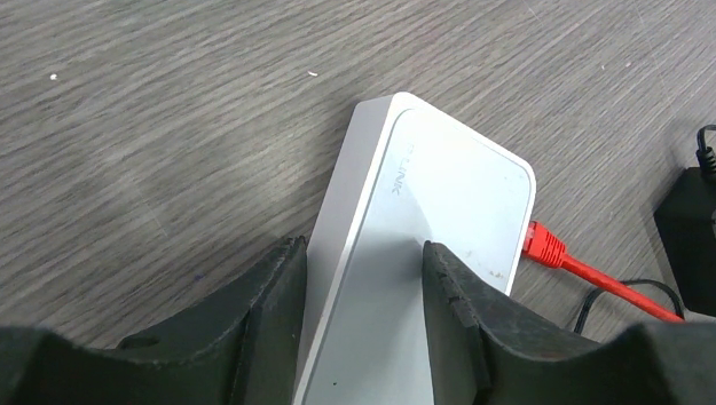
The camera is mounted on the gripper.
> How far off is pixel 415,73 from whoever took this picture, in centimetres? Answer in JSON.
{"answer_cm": 17.4}
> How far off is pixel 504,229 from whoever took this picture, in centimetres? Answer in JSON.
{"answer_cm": 16.7}
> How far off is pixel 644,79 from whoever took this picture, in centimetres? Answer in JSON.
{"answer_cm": 24.8}
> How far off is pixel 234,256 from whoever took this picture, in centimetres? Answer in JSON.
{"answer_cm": 14.4}
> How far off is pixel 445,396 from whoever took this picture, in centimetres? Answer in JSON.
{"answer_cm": 9.8}
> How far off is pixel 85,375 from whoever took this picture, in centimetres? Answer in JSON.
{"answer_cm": 4.0}
